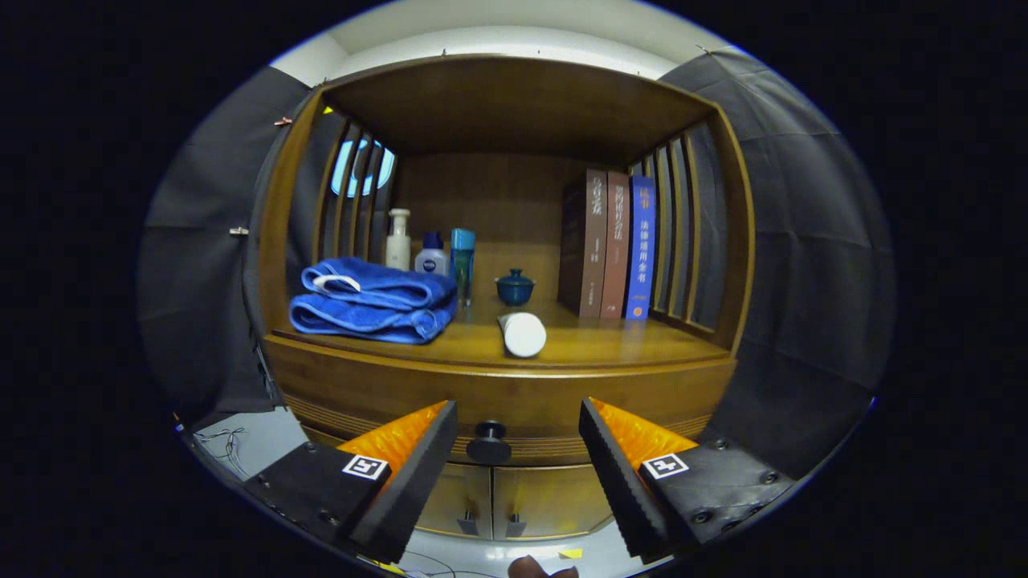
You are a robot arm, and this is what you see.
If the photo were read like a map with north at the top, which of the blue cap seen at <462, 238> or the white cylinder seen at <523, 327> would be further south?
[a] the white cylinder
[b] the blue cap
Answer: [a]
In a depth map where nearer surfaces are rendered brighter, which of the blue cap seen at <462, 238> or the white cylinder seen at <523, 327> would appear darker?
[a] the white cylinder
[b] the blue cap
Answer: [b]
